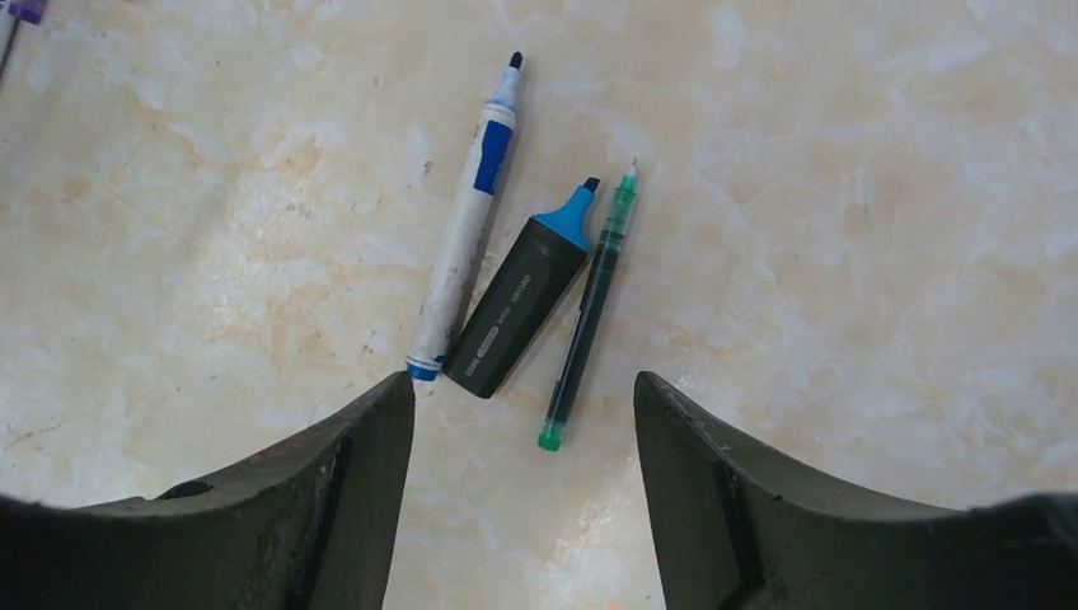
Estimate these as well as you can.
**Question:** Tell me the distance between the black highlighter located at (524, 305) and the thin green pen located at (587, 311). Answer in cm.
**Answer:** 2.6 centimetres

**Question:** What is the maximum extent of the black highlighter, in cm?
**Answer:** 9.6 centimetres

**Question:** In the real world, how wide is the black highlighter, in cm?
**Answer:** 2.7 centimetres

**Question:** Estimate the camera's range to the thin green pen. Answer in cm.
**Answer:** 22.2 centimetres

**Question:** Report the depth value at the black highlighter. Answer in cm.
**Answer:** 21.9 centimetres

